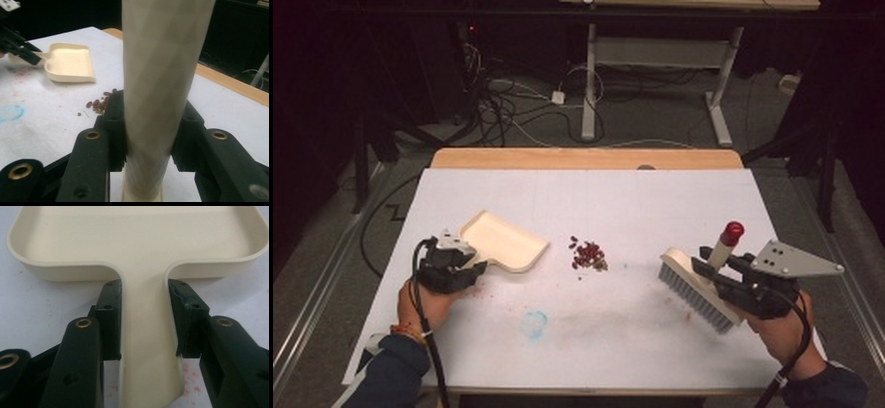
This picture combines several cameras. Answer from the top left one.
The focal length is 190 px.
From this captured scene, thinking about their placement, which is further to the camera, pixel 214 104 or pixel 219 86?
pixel 219 86

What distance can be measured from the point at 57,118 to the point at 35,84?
12.2 centimetres

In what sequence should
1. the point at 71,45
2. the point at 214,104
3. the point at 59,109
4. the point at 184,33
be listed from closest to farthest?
the point at 184,33, the point at 59,109, the point at 214,104, the point at 71,45

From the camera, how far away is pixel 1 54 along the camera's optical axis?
0.363 metres

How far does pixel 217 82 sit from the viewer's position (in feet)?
1.578

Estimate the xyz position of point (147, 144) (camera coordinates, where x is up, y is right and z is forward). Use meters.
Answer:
(-0.018, 0.005, 0.077)

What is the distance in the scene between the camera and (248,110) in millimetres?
372

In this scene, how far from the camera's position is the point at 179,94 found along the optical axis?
6.3 centimetres

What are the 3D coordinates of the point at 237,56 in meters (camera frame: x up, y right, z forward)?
(0.389, 0.898, 1.637)

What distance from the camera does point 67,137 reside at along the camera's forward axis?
0.938 ft

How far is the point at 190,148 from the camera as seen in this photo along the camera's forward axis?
0.081 meters

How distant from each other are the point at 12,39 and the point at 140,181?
1.399ft

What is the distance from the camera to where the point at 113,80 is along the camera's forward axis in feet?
1.381

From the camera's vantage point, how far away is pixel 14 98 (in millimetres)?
346

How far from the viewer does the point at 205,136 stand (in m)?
0.072

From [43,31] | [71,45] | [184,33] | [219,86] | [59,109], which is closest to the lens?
[184,33]

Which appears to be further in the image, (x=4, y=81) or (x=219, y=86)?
(x=219, y=86)

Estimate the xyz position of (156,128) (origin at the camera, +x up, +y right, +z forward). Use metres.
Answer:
(-0.010, 0.008, 0.071)

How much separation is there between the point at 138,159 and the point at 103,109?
262 millimetres

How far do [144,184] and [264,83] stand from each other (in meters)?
1.717

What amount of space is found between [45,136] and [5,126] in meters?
0.071

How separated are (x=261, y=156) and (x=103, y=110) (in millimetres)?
265

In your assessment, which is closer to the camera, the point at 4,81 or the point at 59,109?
the point at 59,109
